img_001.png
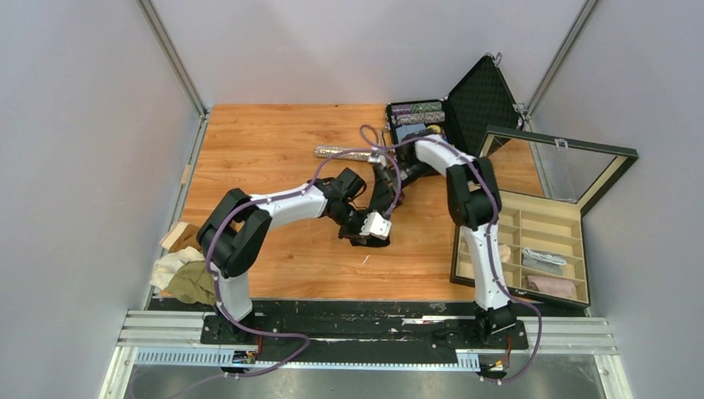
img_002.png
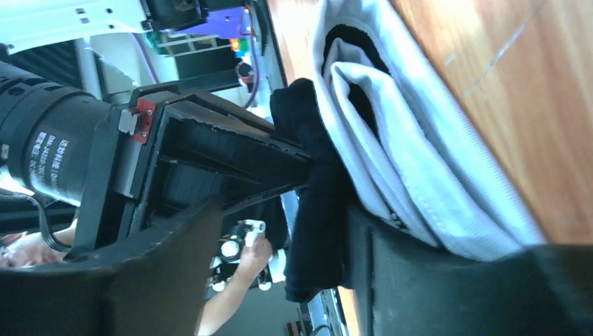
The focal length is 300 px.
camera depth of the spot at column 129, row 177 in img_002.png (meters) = 0.129
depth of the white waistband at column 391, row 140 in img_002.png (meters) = 0.095
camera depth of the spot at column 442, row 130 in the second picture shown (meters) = 0.083
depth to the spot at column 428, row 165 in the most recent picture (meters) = 0.086
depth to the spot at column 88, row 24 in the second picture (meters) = 0.352
